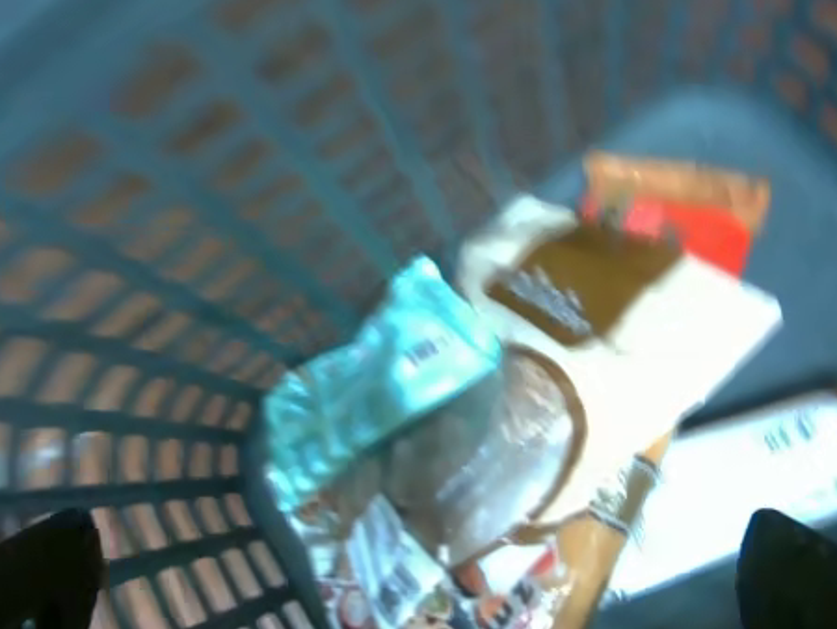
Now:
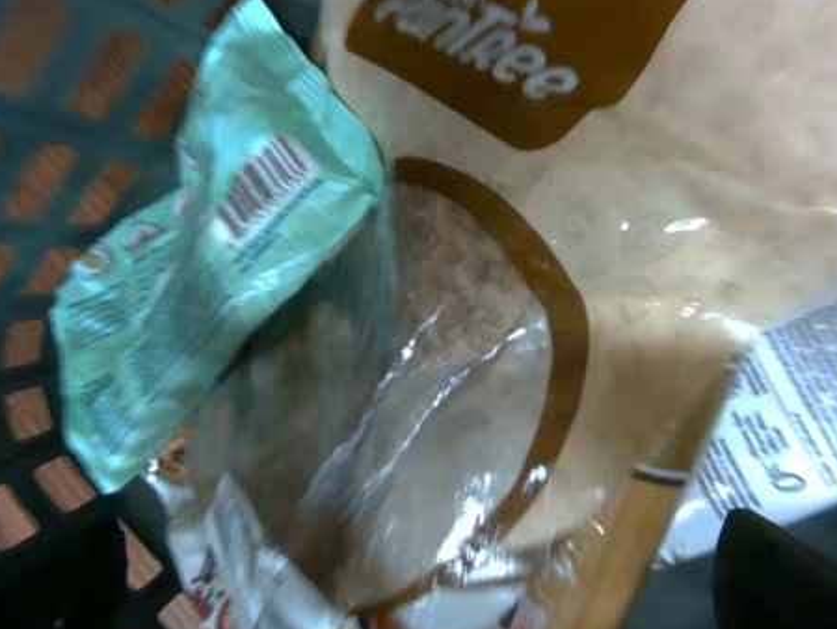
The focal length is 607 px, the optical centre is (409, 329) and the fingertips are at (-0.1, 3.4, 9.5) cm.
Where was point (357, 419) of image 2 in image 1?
[464, 465]
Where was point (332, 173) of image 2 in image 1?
[468, 346]
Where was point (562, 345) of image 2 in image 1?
[576, 429]
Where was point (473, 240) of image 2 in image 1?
[544, 381]
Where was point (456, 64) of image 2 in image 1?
[540, 310]
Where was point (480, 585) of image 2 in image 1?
[527, 542]
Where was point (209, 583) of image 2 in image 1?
[333, 578]
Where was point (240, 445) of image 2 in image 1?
[389, 480]
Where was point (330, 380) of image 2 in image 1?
[448, 447]
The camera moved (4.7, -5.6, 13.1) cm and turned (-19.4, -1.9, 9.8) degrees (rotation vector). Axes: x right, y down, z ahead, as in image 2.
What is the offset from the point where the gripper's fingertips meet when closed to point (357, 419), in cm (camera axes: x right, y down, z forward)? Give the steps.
In image 1: (464, 465)
Lens distortion: small
With the camera's turn undone = (464, 465) rotated by (19.4, 1.9, -9.8) degrees = (488, 245)
Shift in y = 245 - 419 = -174 px
Pixels from centre = 245 - 329 = -84 px
Depth = (focal length * move down - pixels from centre * move ahead) / shift = (607 * (-5.6) - (-84) * 13.1) / (-174) = (-3399.2 - (-1100.4)) / (-174) = -2298.8 / (-174) = 13.2 cm
Right of the camera = (x - centre x) * depth / focal length = (357 - 409) * 13.2 / 607 = -1.1 cm
Down from the camera = (y - centre y) * depth / focal length = (419 - 329) * 13.2 / 607 = 2.0 cm
From the fingertips = (right, down, depth) - fingertips = (-1.1, 2.0, 13.2) - (-0.1, 3.4, 9.5) = (-1.0, -1.4, 3.7) cm
Between the fingers? no
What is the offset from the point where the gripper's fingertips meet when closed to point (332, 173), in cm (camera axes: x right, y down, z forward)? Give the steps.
In image 1: (468, 346)
Lens distortion: small
With the camera's turn undone = (468, 346) rotated by (19.4, 1.9, -9.8) degrees = (476, 122)
Shift in x = 476 - 332 = 144 px
Pixels from centre = 476 - 409 = 67 px
Depth = (focal length * move right - pixels from centre * move ahead) / shift = (607 * 4.7 - 67 * 13.1) / 144 = (2852.9 - 877.7) / 144 = 1975.2 / 144 = 13.7 cm
Right of the camera = (x - centre x) * depth / focal length = (332 - 409) * 13.7 / 607 = -1.7 cm
Down from the camera = (y - centre y) * depth / focal length = (173 - 329) * 13.7 / 607 = -3.5 cm
From the fingertips = (right, down, depth) - fingertips = (-1.7, -3.5, 13.7) - (-0.1, 3.4, 9.5) = (-1.6, -6.9, 4.2) cm
Between the fingers? no
